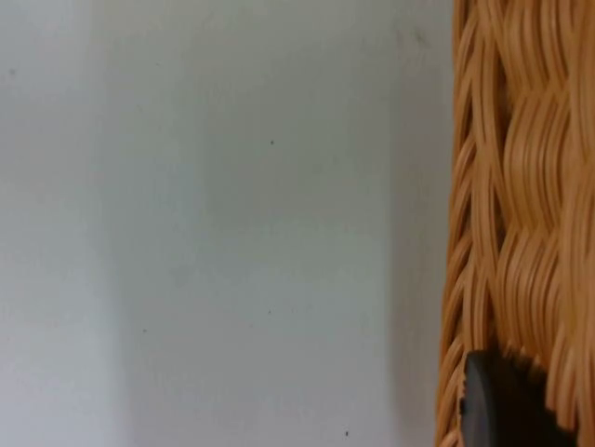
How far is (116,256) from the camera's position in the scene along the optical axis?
198 mm

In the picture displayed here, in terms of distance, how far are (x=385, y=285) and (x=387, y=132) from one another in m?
0.063

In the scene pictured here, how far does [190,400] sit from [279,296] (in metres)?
0.051

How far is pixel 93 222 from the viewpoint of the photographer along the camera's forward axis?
0.637 feet

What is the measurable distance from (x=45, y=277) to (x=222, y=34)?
0.103 metres

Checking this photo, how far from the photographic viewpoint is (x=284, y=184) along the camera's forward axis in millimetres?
218

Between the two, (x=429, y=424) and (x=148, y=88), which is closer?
(x=148, y=88)

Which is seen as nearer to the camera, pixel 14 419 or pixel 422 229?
pixel 14 419

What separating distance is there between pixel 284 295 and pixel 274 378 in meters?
0.034

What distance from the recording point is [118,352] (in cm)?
20.3

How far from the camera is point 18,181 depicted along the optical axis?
0.605 ft

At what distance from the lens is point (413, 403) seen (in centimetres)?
25.4

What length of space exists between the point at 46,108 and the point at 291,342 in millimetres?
122

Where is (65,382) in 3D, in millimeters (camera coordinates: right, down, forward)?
(-81, 51, 198)

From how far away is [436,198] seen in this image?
239 millimetres

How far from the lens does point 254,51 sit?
208mm

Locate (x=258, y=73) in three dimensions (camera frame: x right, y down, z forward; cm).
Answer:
(-1.5, -5.9, 21.0)

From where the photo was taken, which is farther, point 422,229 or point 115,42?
point 422,229

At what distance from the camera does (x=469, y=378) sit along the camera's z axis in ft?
0.357

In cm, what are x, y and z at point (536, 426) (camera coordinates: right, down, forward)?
(3.8, 3.1, 9.4)
